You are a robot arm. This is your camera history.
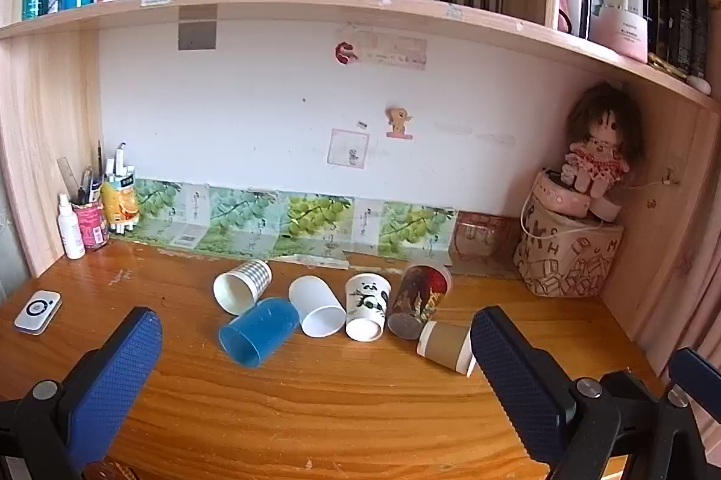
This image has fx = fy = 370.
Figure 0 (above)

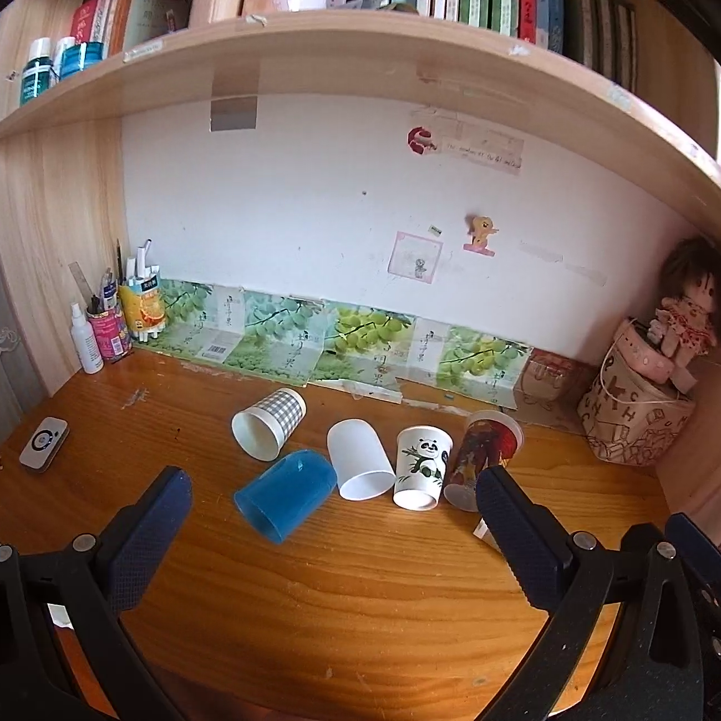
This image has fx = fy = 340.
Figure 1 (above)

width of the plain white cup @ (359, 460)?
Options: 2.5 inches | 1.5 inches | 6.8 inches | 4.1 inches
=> 2.5 inches
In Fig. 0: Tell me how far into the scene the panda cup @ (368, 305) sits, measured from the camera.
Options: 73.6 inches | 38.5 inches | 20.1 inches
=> 20.1 inches
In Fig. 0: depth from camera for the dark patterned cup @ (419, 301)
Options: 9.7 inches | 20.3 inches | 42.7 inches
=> 20.3 inches
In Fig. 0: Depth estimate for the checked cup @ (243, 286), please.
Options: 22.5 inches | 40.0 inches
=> 22.5 inches
